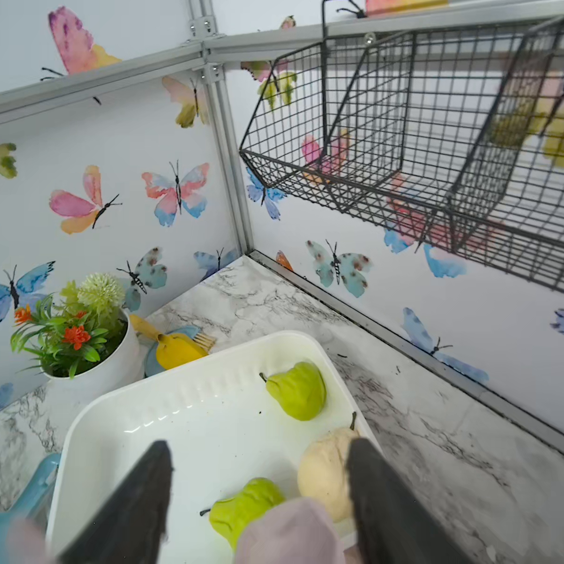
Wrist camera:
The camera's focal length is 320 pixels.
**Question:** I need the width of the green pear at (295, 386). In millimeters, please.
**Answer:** 64 mm, roughly.

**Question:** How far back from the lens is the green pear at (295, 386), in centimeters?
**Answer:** The depth is 41.2 cm.

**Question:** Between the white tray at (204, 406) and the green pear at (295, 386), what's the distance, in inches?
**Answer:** It comes to 5.9 in.

